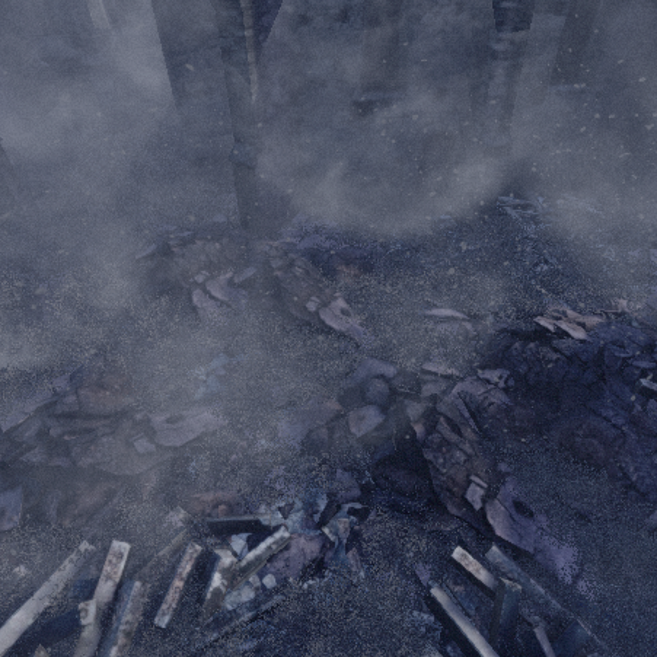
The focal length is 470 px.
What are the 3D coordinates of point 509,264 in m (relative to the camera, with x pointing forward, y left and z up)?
(9.71, -3.75, 1.33)

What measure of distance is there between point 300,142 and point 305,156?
353 mm

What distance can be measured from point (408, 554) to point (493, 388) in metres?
2.83

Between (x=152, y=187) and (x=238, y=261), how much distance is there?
4.47 metres

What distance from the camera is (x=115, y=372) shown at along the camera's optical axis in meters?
7.77

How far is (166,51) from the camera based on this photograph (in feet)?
36.0

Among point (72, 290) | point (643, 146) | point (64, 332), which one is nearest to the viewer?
point (64, 332)

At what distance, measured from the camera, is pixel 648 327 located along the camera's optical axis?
8472 mm

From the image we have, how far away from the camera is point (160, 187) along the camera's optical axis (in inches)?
489

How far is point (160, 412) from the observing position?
7.20 m

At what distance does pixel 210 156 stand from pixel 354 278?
6.17 meters

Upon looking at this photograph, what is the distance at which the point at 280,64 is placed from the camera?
9186mm

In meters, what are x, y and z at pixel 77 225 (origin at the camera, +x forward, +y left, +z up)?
(11.34, 6.14, 2.53)

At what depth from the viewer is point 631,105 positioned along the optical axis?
1121cm

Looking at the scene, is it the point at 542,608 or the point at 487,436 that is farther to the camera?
the point at 487,436

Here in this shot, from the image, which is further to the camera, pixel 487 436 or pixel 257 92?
pixel 257 92

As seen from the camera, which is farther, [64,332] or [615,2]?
[615,2]

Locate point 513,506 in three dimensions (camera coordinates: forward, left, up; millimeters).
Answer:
(5869, -2307, -2220)

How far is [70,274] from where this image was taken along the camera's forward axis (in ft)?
32.3

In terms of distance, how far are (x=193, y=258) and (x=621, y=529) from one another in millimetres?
8426

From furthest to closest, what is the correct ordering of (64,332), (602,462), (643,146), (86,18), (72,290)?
(86,18) → (643,146) → (72,290) → (64,332) → (602,462)

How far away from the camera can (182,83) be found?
1147cm

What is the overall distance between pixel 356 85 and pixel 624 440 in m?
8.36
